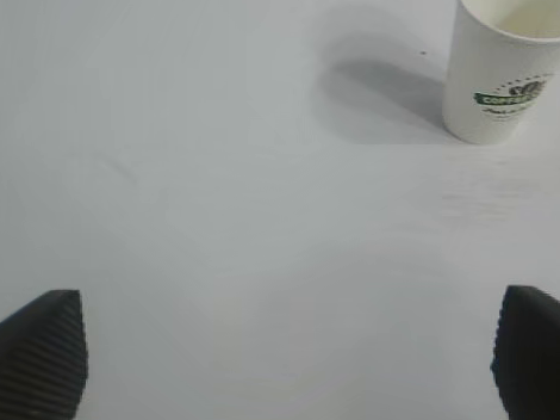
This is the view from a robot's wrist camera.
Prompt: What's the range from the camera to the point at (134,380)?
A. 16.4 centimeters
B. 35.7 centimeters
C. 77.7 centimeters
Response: B

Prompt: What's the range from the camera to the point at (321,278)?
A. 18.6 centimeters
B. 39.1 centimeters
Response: B

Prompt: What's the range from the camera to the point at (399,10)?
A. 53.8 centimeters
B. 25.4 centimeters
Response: A

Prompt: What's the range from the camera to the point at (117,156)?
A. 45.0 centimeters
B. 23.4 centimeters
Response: A

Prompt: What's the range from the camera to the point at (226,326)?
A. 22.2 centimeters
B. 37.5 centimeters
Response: B

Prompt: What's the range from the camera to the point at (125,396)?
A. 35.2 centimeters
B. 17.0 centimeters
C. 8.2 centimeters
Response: A

